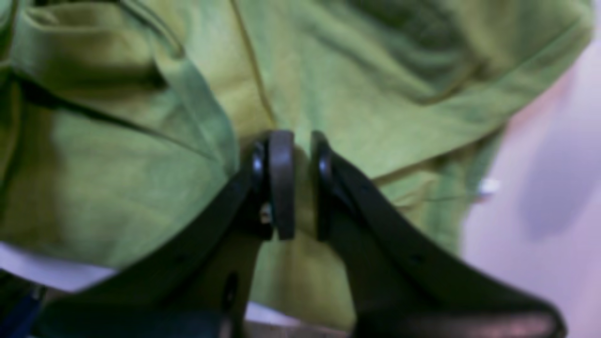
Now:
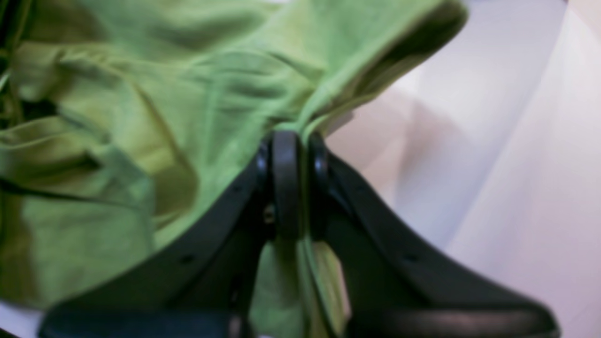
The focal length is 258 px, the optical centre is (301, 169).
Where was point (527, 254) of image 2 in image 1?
out of view
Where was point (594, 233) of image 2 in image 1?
out of view
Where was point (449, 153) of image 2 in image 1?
[585, 116]
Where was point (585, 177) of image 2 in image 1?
out of view
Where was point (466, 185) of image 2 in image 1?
[595, 157]
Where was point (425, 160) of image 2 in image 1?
[557, 122]
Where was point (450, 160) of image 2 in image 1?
[584, 125]
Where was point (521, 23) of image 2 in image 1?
out of view
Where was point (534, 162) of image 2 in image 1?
out of view
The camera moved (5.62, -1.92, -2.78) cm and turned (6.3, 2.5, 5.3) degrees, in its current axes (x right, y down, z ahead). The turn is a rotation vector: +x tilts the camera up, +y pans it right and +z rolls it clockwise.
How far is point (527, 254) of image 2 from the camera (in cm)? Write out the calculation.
In image 1: out of view, so can't triangulate
Depth by eye ≈ 22.9 cm
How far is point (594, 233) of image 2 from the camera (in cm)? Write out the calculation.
In image 1: out of view, so can't triangulate
Depth by eye ≈ 25.2 cm
